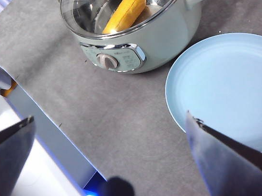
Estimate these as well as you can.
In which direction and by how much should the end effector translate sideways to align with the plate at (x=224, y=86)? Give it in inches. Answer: Close to 7.3 inches right.
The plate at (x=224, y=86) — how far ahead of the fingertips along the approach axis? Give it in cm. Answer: Roughly 21.3 centimeters ahead of the tips.
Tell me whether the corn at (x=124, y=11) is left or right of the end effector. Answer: Hmm, right.
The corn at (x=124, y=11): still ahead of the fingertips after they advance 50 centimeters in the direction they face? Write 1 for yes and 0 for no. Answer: 0
